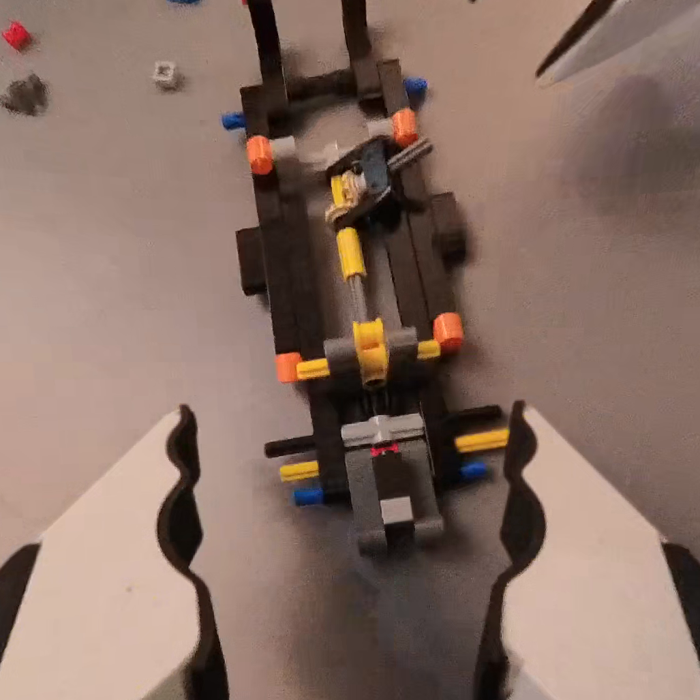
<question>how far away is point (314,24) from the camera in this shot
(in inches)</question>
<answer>roughly 9.3 in</answer>
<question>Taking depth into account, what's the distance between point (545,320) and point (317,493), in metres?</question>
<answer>roughly 0.089 m</answer>
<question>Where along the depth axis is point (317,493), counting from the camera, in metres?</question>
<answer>roughly 0.153 m</answer>
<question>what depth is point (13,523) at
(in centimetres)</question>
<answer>roughly 17.2 cm</answer>
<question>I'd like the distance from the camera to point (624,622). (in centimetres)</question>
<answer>roughly 6.8 cm</answer>
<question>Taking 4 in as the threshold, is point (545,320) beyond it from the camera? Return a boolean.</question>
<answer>true</answer>
